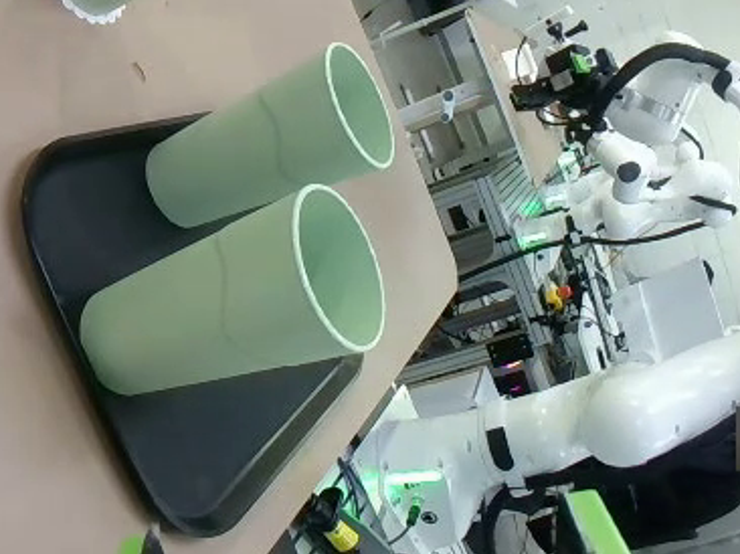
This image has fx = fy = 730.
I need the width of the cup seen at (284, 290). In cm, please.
Close to 6.9cm.
